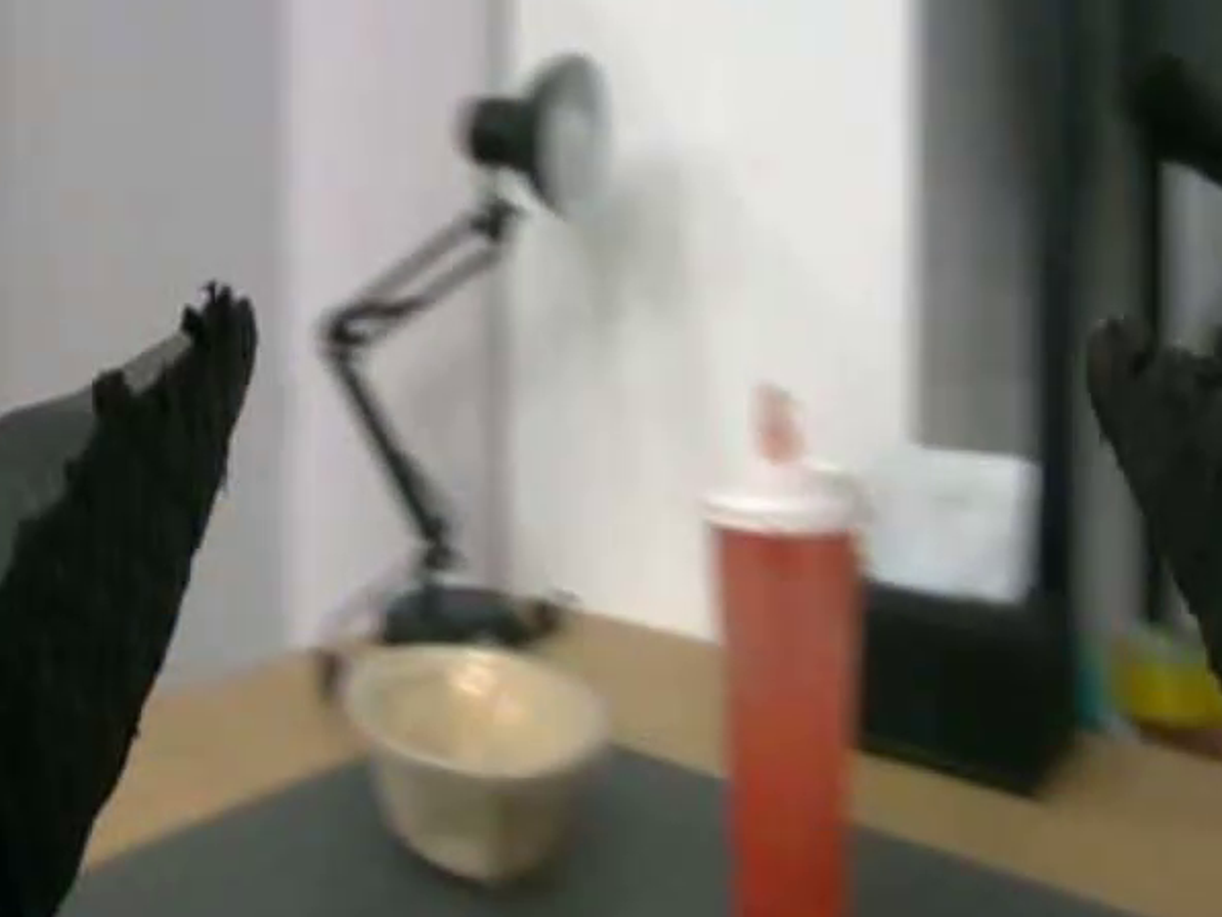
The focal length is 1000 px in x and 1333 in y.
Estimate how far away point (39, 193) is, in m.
1.196
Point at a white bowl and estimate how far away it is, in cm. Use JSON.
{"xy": [457, 711], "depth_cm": 70.6}
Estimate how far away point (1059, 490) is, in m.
0.946
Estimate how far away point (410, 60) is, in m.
1.308
